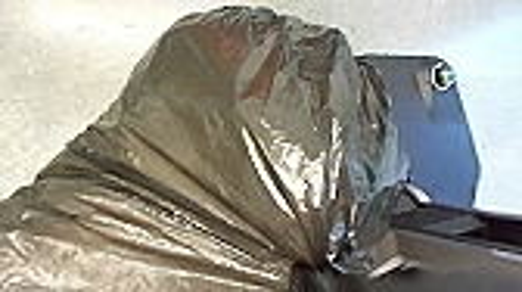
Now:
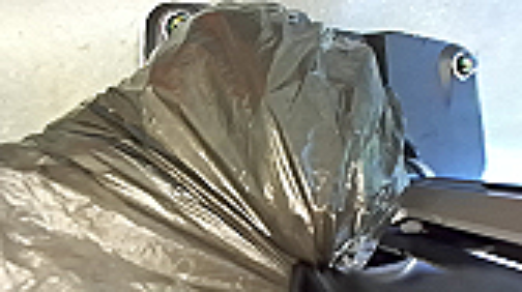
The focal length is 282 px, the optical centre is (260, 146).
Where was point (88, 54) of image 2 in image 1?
[131, 32]
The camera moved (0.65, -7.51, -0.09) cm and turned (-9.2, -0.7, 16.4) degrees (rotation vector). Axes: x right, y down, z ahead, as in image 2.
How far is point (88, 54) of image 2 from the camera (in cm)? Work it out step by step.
In image 1: (131, 32)
Lens distortion: small
Corrected for the turn = (131, 32) rotated by (9.2, 0.7, -16.4) degrees = (91, 22)
Disparity in y = 22 - 54 = -32 px
Pixels from centre = 22 - 146 = -124 px
Depth = (focal length * move down - pixels from centre * move ahead) / disparity = (282 * (-7.51) - (-124) * (-0.09)) / (-32) = (-2117.82 - 11.16) / (-32) = -2128.98 / (-32) = 66.5 cm
